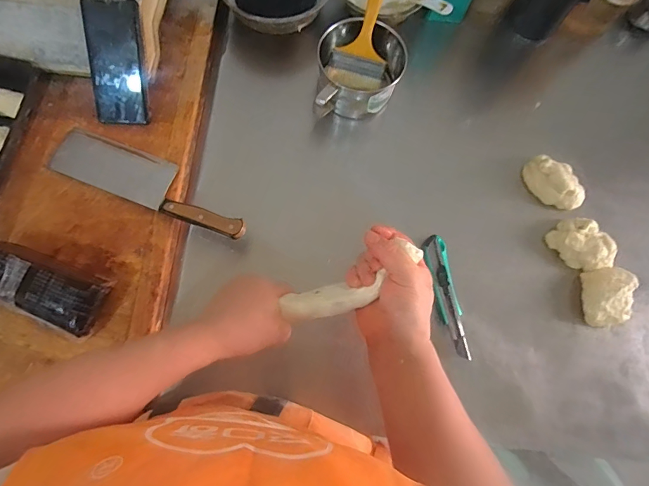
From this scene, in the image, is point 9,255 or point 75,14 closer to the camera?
point 9,255

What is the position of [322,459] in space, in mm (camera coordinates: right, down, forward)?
(-2, 146, 267)

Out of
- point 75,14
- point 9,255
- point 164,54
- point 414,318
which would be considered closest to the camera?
point 414,318

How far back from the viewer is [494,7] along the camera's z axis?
0.68 meters

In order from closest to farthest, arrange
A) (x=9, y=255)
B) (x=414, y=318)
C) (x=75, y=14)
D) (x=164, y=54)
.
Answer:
(x=414, y=318)
(x=9, y=255)
(x=75, y=14)
(x=164, y=54)

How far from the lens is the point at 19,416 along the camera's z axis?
0.28 m

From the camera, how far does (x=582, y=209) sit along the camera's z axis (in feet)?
2.07

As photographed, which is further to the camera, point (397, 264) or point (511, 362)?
point (511, 362)

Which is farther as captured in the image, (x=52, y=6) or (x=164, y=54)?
(x=164, y=54)

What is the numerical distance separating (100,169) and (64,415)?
0.37m

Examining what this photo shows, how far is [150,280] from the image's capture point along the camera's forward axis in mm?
509

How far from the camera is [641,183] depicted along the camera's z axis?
2.071ft

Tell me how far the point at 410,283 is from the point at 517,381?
11.73 inches

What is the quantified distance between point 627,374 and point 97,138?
0.82 metres

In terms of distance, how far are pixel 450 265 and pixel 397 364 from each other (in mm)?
265

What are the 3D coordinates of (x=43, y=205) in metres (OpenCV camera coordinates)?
(-0.391, -0.052, 0.527)

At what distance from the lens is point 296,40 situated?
671mm

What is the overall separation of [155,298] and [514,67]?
75.7 centimetres

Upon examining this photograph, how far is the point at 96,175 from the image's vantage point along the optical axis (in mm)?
543

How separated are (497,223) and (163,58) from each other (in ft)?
1.90

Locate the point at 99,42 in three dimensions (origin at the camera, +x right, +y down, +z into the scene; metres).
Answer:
(-0.309, -0.275, 0.518)

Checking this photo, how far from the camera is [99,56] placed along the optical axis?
0.53m

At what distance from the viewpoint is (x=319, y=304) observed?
0.41 meters
